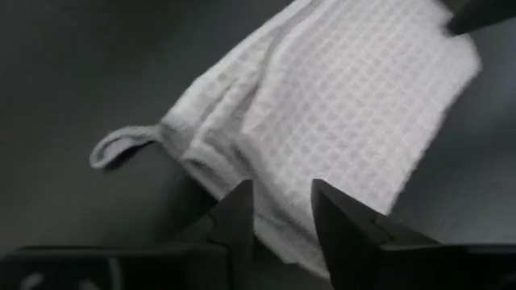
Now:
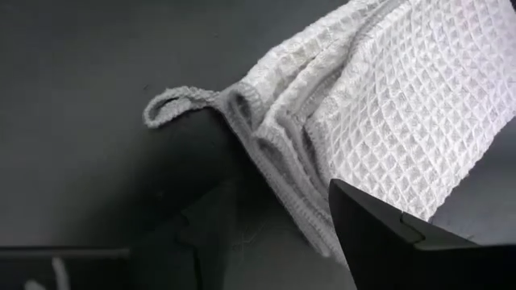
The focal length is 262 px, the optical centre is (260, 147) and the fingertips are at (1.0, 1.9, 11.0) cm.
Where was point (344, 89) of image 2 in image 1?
[262, 98]
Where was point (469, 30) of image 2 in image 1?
[389, 22]
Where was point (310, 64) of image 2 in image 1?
[234, 85]
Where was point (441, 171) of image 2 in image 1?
[389, 157]
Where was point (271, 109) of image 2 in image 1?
[198, 131]
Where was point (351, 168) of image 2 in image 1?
[294, 172]
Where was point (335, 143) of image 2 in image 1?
[269, 151]
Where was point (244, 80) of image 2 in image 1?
[171, 110]
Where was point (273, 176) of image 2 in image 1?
[214, 190]
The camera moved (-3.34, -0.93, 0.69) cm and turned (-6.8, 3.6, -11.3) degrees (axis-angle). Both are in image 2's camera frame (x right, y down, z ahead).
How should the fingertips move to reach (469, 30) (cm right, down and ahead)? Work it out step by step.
In image 1: (389, 22)
Lens distortion: small
With the camera's turn undone = (389, 22) rotated by (6.8, -3.6, 11.3) degrees = (402, 14)
Parallax in x = 402 - 469 = -67 px
Pixels from centre = 402 - 260 = 142 px
Depth = (focal length × move right - pixels from centre × move ahead) / parallax = (262 × (-3.34) - 142 × 0.69) / (-67) = (-875.08 - 97.98) / (-67) = -973.06 / (-67) = 14.5 cm
Right of the camera ≈ 11.8 cm
Down from the camera ≈ -6.6 cm
From the fingertips = (right, down, depth) - fingertips = (11.8, -6.6, 14.5) - (1.0, 1.9, 11.0) = (10.8, -8.5, 3.5) cm
Would the fingertips close on that exact spot? no
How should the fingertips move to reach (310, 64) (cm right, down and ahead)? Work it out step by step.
In image 1: (234, 85)
Lens distortion: small
With the camera's turn undone = (234, 85) rotated by (6.8, -3.6, 11.3) degrees = (232, 45)
Parallax in x = 232 - 310 = -78 px
Pixels from centre = 232 - 260 = -28 px
Depth = (focal length × move right - pixels from centre × move ahead) / parallax = (262 × (-3.34) - (-28) × 0.69) / (-78) = (-875.08 - (-19.32)) / (-78) = -855.76 / (-78) = 11.0 cm
Right of the camera = (x - centre x) × depth / focal length = (310 - 260) × 11.0 / 262 = 2.1 cm
Down from the camera = (y - centre y) × depth / focal length = (64 - 147) × 11.0 / 262 = -3.5 cm
From the fingertips = (right, down, depth) - fingertips = (2.1, -3.5, 11.0) - (1.0, 1.9, 11.0) = (1.1, -5.4, 0.0) cm
Would the fingertips close on that exact spot? no
